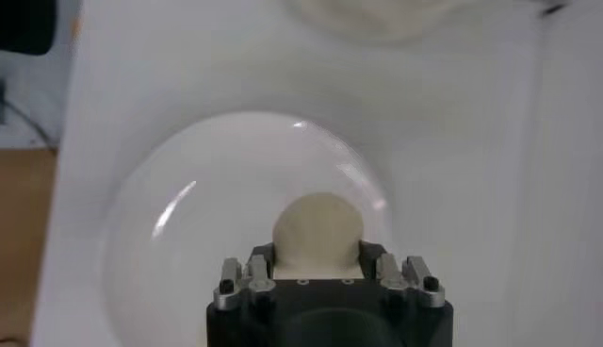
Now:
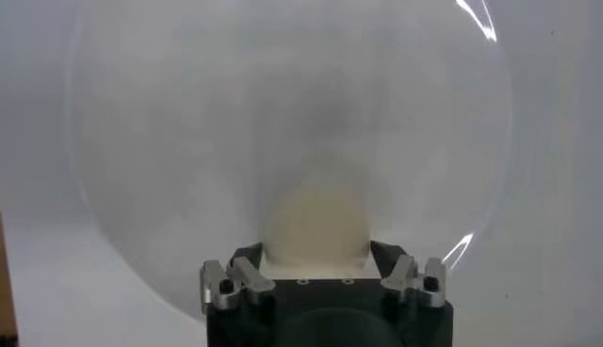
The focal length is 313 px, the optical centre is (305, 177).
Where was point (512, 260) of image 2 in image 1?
out of view
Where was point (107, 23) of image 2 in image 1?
[136, 180]
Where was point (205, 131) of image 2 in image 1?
[183, 249]
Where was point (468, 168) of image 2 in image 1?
hidden
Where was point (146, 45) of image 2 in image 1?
[157, 194]
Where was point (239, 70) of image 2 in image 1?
[213, 213]
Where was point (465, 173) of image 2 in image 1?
hidden
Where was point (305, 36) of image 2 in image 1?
[260, 195]
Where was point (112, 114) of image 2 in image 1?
[126, 234]
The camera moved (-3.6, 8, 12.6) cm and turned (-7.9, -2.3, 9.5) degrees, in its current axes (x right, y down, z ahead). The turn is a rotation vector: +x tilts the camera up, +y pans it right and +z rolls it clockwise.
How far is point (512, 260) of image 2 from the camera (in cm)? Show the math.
In image 1: out of view, so can't triangulate
Estimated depth ≈ 27.8 cm
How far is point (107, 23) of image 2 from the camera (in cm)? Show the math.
In image 1: (136, 180)
Lens distortion: small
Without the rotation = (136, 180) rotated by (7.9, 2.3, -9.5) degrees = (151, 164)
Shift in y = 164 - 23 = 141 px
Pixels from centre = 164 - 177 = -13 px
Depth = (focal length * move down - pixels from centre * move ahead) / shift = (313 * 8 - (-13) * 12.6) / 141 = (2504 - (-163.8)) / 141 = 2667.8 / 141 = 18.9 cm
